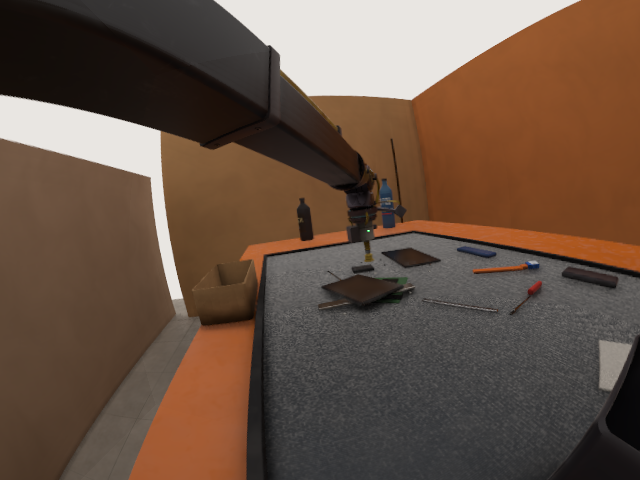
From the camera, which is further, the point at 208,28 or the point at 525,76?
the point at 525,76

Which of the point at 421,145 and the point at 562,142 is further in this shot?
the point at 421,145

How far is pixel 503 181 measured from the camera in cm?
157.6

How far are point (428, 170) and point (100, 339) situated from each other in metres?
3.477

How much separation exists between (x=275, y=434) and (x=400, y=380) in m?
0.157

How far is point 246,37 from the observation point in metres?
0.127

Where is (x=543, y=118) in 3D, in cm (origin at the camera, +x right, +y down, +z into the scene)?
(156.6, -85.1, 103.2)

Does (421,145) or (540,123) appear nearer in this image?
(540,123)

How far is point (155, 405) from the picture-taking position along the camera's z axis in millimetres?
975

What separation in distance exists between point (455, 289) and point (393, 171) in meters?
2.361

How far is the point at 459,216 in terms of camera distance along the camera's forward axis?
2.218 m

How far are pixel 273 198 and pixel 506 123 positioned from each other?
2.250m

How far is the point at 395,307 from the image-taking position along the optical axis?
452mm

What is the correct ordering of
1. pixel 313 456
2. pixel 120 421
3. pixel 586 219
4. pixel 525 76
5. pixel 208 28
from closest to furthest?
pixel 208 28 < pixel 313 456 < pixel 120 421 < pixel 586 219 < pixel 525 76

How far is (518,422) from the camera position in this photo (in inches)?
5.06

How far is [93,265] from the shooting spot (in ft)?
3.785

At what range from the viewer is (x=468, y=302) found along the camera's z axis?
404mm

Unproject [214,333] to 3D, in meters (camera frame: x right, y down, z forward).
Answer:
(-0.225, 0.199, 0.458)

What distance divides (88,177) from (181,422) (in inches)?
73.68

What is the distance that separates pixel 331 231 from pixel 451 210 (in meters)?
1.322

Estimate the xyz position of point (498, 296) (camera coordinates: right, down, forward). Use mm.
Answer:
(362, 115, 392)

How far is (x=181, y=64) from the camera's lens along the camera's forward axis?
85mm

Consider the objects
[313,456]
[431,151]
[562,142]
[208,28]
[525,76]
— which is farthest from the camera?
[431,151]
